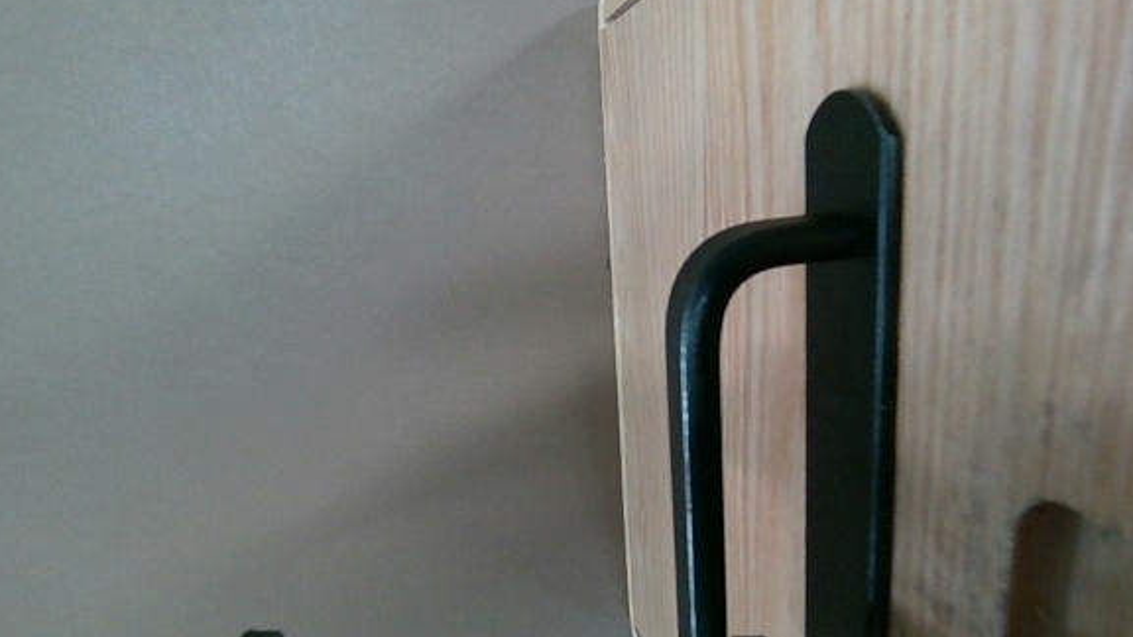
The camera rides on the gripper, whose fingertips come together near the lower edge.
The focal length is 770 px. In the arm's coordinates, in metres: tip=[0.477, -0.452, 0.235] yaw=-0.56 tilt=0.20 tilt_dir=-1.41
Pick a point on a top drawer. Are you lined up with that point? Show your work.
Top drawer: pixel (984, 274)
Spot straight below the gripper: (468, 330)
Offset right in the picture ≈ 0.068 m
Offset up in the picture ≈ 0.078 m
Picture right, in the arm's axes = (cos(yaw), sin(yaw)) = (cos(-0.56), sin(-0.56)) = (0.847, -0.531)
Picture up, in the arm's axes = (-sin(yaw), cos(yaw)) = (0.531, 0.847)
Move = offset right * picture right + offset up * picture up = 0.068 * (0.847, -0.531) + 0.078 * (0.531, 0.847) = (0.099, 0.030) m
New position = tip + move = (0.477, -0.452) + (0.099, 0.030) = (0.576, -0.422) m
Length of the move = sqrt(0.099^2 + 0.030^2) = 0.103 m
Lined up (within 0.02 m)? 0.103 >= 0.02, so no
